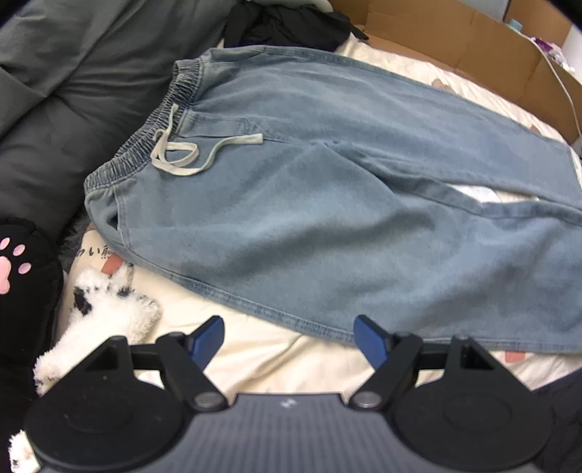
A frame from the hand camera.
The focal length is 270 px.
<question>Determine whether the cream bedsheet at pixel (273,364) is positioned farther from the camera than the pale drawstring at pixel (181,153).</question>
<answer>No</answer>
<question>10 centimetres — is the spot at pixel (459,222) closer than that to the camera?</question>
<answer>No</answer>
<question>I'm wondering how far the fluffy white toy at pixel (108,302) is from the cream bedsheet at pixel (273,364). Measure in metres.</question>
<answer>0.197 metres</answer>
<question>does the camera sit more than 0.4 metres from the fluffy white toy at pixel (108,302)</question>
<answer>No</answer>
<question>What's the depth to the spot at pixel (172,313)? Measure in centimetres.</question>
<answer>28.5 centimetres</answer>
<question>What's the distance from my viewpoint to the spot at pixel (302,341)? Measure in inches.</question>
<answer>10.7 inches</answer>
